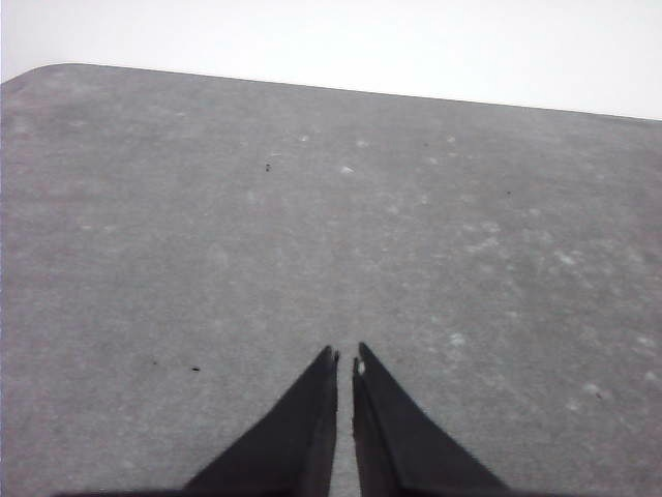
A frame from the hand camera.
1. If I'm looking through this camera, how far away is the surface at x=120, y=432, in cm? Reply in plain English.
The distance from the camera to the surface at x=120, y=432 comes out to 21.9 cm.
2. i need the depth for the surface at x=65, y=50
I need it in cm. Reply in plain English.
Seen from the camera, the surface at x=65, y=50 lies at a depth of 66.2 cm.
3. Which lies at a shorter distance from the camera: the surface at x=342, y=304 or the surface at x=107, y=419? Reply in plain English.
Of the surface at x=107, y=419 and the surface at x=342, y=304, the one nearer the lens is the surface at x=107, y=419.
